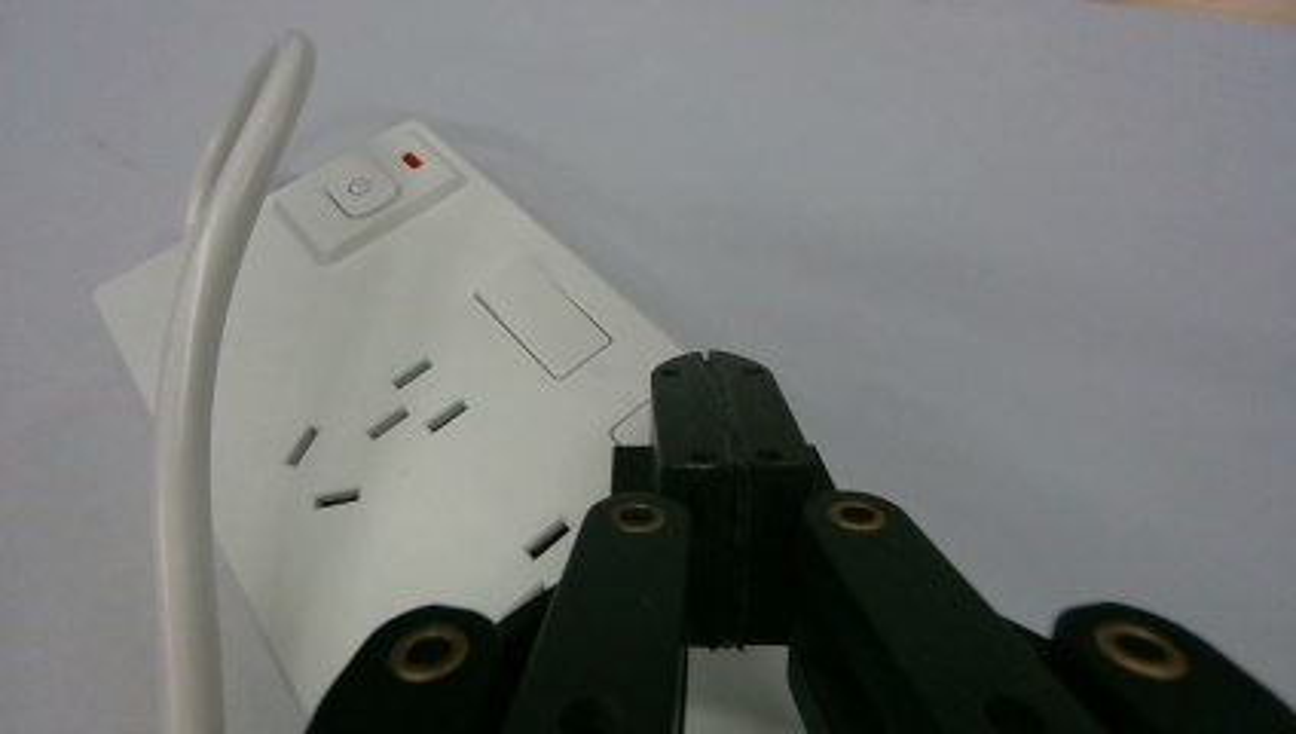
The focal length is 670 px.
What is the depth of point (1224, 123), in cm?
18.9
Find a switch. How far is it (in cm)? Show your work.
Position in the image: (362, 191)
Endpoints: (340, 203), (378, 172)
Size in the image = √((378 - 340)² + (203 - 172)²) = 49 px
True size ≈ 1.1 cm
Distance = focal length × true size / size in the image = 670 × 1.1 / 49 = 15.0 cm
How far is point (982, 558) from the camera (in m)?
0.13
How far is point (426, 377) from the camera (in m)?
0.13
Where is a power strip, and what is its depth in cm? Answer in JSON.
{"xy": [438, 359], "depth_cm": 12.9}
